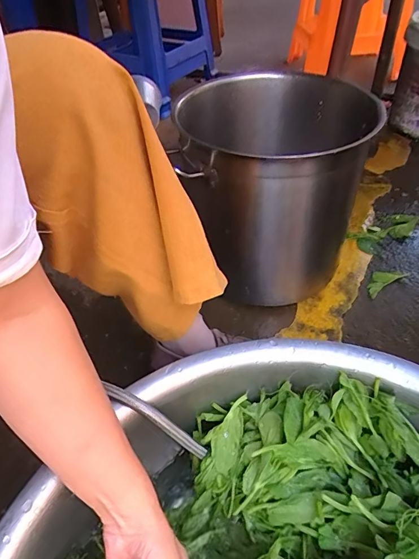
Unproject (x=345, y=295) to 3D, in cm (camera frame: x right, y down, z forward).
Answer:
(25.1, 2.9, 72.2)

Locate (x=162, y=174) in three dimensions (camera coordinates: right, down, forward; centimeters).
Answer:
(-4.6, -10.4, 38.6)

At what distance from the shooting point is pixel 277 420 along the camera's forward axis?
0.43m

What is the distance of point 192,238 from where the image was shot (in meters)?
0.42

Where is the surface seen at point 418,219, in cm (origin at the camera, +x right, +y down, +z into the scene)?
(45.6, -13.0, 85.3)

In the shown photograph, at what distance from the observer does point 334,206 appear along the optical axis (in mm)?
649

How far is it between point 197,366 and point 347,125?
0.48 m

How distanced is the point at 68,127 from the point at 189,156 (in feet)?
0.91

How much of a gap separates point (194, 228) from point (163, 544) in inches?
11.45

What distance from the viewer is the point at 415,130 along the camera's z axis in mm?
1087

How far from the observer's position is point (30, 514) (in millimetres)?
341

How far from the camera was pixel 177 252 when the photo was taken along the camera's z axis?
0.41 meters

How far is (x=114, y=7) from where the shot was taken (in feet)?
4.64

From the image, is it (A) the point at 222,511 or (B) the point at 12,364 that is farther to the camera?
(A) the point at 222,511

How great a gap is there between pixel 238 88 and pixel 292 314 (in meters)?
0.42

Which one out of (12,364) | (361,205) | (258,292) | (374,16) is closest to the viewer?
(12,364)

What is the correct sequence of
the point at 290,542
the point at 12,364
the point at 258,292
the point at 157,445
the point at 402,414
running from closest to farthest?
the point at 12,364 → the point at 290,542 → the point at 402,414 → the point at 157,445 → the point at 258,292

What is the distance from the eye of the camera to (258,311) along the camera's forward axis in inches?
27.67

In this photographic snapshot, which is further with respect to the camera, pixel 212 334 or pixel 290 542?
pixel 212 334

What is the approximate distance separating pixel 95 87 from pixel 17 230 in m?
0.15

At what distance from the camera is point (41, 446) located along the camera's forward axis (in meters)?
0.31

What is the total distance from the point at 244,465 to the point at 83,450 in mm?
186

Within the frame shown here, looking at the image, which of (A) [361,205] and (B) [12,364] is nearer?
(B) [12,364]
